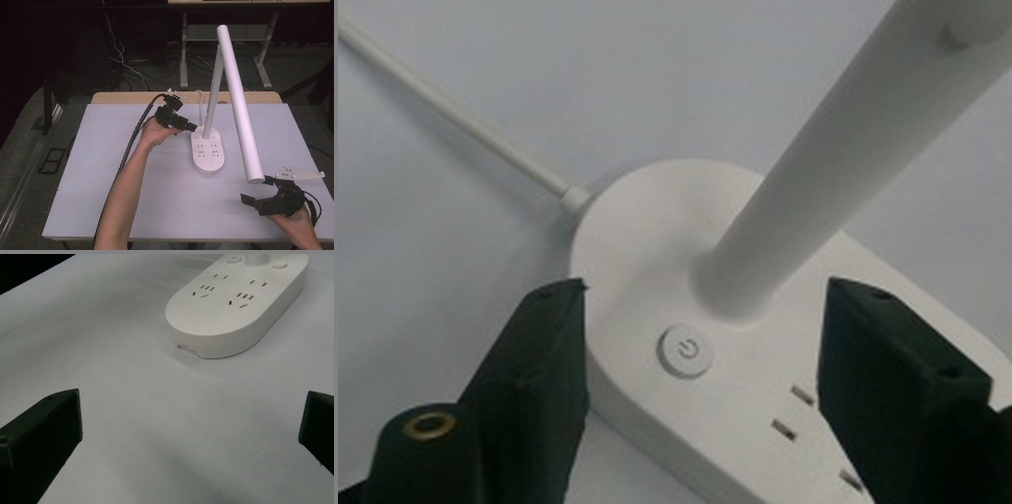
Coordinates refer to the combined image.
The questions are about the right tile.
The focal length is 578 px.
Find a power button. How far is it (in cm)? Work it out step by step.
Position in the image: (683, 351)
Edge pixels: (659, 336), (706, 368)
Size in the image = sqrt((706 - 659)^2 + (368 - 336)^2) = 57 px
Actual size: about 1.6 cm
Distance = focal length * actual size / size in the image = 578 * 1.6 / 57 = 16.2 cm
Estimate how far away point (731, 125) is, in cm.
25.5
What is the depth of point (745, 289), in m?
0.163
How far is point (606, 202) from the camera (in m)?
0.183
